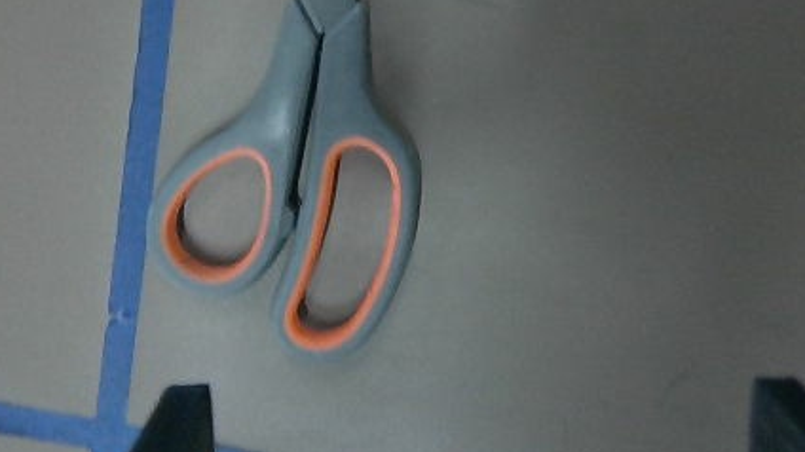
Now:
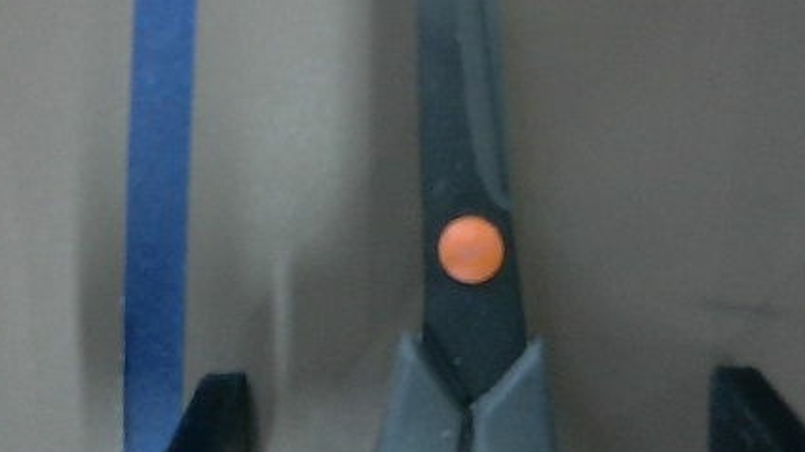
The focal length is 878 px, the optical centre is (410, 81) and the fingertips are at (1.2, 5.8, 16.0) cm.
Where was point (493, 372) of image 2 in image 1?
[335, 13]
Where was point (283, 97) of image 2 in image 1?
out of view
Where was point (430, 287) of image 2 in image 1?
out of view
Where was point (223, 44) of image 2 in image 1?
out of view
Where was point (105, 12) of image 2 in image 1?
out of view
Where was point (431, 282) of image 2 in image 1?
out of view
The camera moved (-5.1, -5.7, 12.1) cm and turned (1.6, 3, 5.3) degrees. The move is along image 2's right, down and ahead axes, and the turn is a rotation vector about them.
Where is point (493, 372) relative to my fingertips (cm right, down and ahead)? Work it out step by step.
In image 1: (335, 13)
Lens distortion: small
Without the rotation = (335, 13) rotated by (-1.6, -3, -5.3) degrees = (284, 47)
Shift in y = 47 − 372 = -325 px
Pixels from centre = 47 − 81 = -34 px
Depth = (focal length × move down − pixels from centre × move ahead) / shift = (878 × (-5.7) − (-34) × 12.1) / (-325) = (-5004.6 − (-411.4)) / (-325) = -4593.2 / (-325) = 14.1 cm
Right of the camera = (x − centre x) × depth / focal length = (493 − 410) × 14.1 / 878 = 1.3 cm
Down from the camera = (y − centre y) × depth / focal length = (372 − 81) × 14.1 / 878 = 4.7 cm
From the fingertips = (right, down, depth) − fingertips = (1.3, 4.7, 14.1) − (1.2, 5.8, 16.0) = (0.1, -1.1, -1.9) cm
Between the fingers? maybe
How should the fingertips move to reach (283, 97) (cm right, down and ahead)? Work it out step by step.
In image 1: out of view, so can't triangulate
Estimated depth ≈ 14.6 cm
Right of the camera = (x − centre x) × depth / focal length = (283 − 410) × 14.6 / 878 = -2.1 cm
Down from the camera = (y − centre y) × depth / focal length = (97 − 81) × 14.6 / 878 = 0.3 cm
From the fingertips = (right, down, depth) − fingertips = (-2.1, 0.3, 14.6) − (1.2, 5.8, 16.0) = (-3.3, -5.5, -1.4) cm
Between the fingers? no
